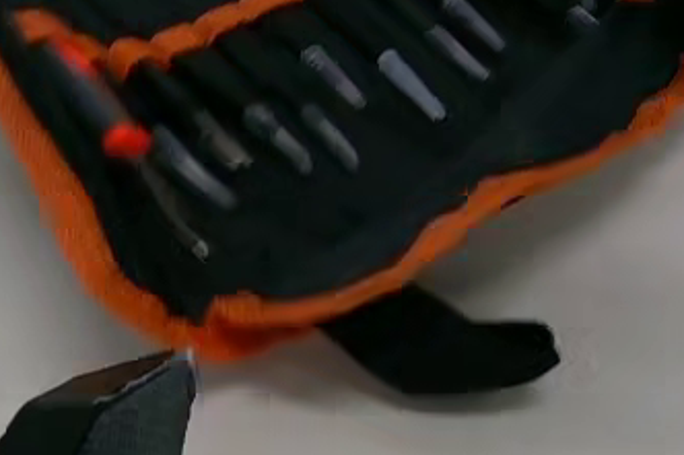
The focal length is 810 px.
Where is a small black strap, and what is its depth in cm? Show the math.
Pixel: (408, 336)
Endpoints: (424, 395), (451, 306)
Span in the image = √((451 − 424)² + (395 − 306)²) = 93 px
Physical span ≈ 2.1 cm
Depth = focal length × physical span ÷ span in the image = 810 × 2.1 ÷ 93 = 18.3 cm
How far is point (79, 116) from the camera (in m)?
0.181
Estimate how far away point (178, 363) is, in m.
0.095
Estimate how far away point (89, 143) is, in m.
0.179
